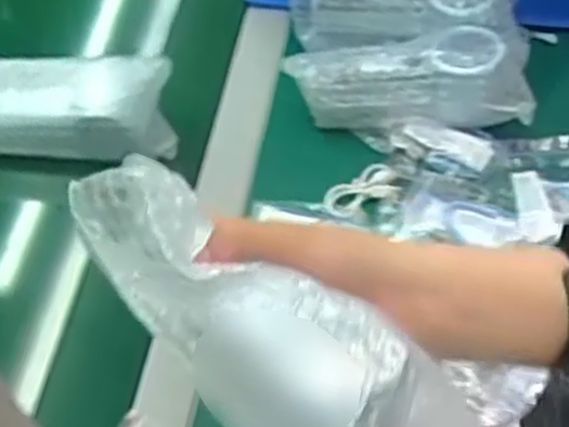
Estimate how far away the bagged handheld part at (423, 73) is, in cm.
65.1
